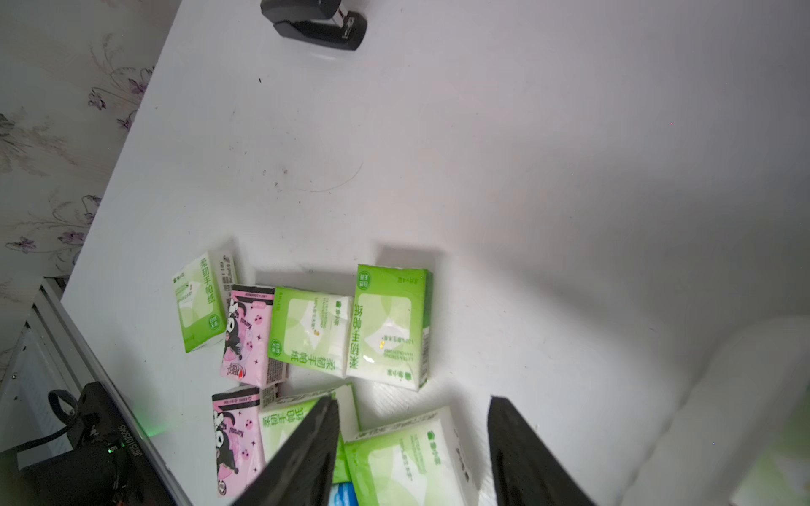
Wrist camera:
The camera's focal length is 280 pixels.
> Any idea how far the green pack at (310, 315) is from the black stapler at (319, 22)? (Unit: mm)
237 mm.
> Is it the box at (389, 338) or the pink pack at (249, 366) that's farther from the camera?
The pink pack.
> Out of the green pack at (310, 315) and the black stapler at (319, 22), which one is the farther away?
The black stapler.
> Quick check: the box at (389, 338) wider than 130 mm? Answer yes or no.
No.
